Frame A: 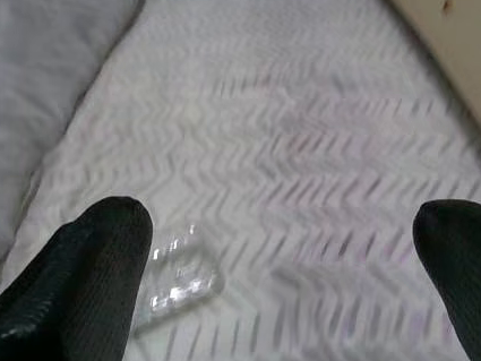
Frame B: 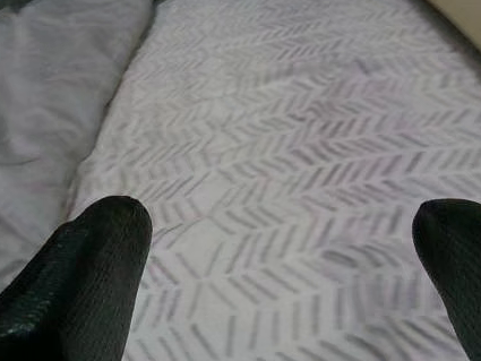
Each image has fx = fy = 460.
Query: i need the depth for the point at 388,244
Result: Approx. 354 mm
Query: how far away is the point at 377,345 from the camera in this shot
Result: Approx. 298 mm
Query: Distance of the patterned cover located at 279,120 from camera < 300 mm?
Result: No
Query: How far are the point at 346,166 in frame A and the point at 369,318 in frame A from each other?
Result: Approx. 169 mm
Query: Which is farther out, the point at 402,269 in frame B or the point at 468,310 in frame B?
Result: The point at 402,269 in frame B
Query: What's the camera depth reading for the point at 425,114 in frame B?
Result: Approx. 469 mm
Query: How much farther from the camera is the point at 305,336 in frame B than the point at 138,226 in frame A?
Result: 217 mm
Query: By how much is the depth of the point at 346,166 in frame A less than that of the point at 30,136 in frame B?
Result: 100 mm
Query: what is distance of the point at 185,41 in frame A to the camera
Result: Approx. 707 mm
